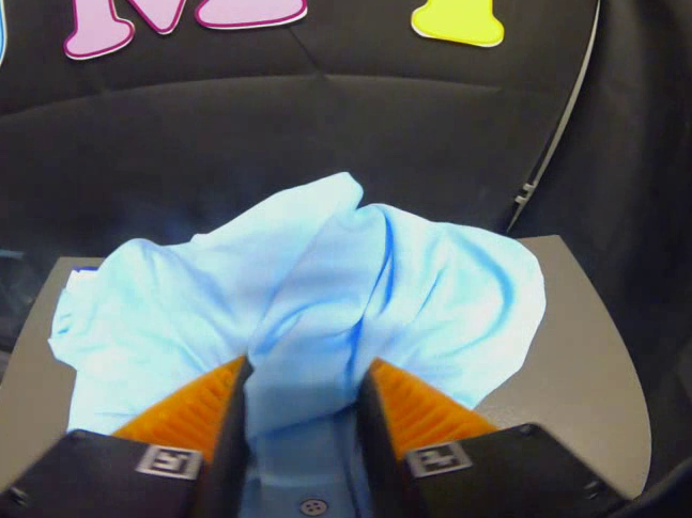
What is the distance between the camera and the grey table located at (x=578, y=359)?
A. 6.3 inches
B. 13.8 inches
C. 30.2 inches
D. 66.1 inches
A. 6.3 inches

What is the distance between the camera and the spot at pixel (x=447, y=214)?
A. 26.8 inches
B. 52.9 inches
A. 26.8 inches

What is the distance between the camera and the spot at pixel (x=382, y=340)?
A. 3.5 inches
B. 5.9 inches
B. 5.9 inches

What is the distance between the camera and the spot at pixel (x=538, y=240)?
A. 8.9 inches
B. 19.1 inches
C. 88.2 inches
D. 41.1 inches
A. 8.9 inches

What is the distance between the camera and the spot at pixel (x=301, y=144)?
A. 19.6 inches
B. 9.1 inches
A. 19.6 inches

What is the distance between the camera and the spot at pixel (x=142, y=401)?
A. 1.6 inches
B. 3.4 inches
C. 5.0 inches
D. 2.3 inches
C. 5.0 inches

